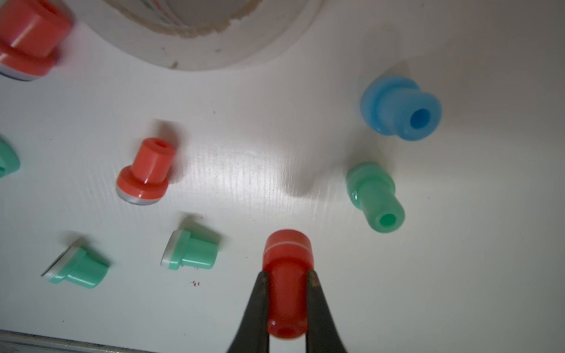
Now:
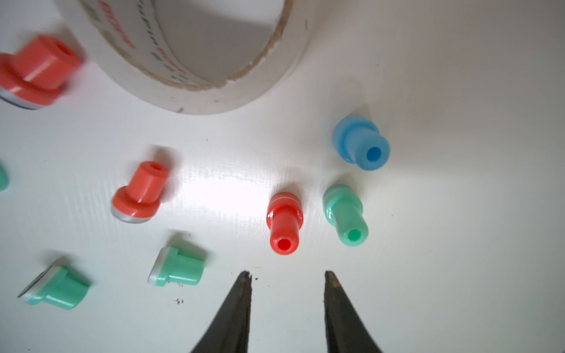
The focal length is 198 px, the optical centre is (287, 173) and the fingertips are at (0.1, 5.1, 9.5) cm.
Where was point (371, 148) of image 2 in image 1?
[416, 111]
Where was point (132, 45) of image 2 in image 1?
out of view
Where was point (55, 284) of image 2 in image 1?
[75, 264]
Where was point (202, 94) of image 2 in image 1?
[199, 41]
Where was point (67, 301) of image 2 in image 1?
[88, 281]
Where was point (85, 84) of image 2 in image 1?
[79, 50]
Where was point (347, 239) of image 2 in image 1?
[379, 224]
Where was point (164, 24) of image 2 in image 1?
out of view
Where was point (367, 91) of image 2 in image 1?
[404, 45]
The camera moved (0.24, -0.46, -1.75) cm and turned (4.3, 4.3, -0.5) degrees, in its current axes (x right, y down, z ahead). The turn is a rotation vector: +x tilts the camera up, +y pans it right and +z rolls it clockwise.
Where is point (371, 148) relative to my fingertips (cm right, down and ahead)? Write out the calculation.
Match in image 1: (416, 111)
Lens distortion: small
With the camera's turn undone = (416, 111) rotated by (-4.3, -4.3, 0.5) degrees = (394, 130)
Disparity in x = 394 - 371 = 23 px
Pixels from centre = 394 - 287 = 107 px
Depth = (focal length * move right - pixels from centre * move ahead) / disparity = (198 * 0.24 - 107 * (-1.75)) / 23 = (47.52 - (-187.25)) / 23 = 234.77 / 23 = 10.2 cm
Right of the camera = (x - centre x) * depth / focal length = (371 - 287) * 10.2 / 198 = 4.3 cm
Down from the camera = (y - centre y) * depth / focal length = (148 - 173) * 10.2 / 198 = -1.3 cm
From the fingertips = (right, down, depth) - fingertips = (4.3, -1.3, 10.2) - (0.1, 5.1, 9.5) = (4.2, -6.4, 0.7) cm
Between the fingers? no
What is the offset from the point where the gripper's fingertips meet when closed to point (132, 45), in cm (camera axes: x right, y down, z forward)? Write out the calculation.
Match in image 1: out of view, so can't triangulate
Estimated depth ≈ 8.5 cm
Right of the camera ≈ -6.7 cm
Down from the camera ≈ -5.1 cm
From the fingertips = (right, down, depth) - fingertips = (-6.7, -5.1, 8.5) - (0.1, 5.1, 9.5) = (-6.8, -10.2, -1.0) cm
Between the fingers? no
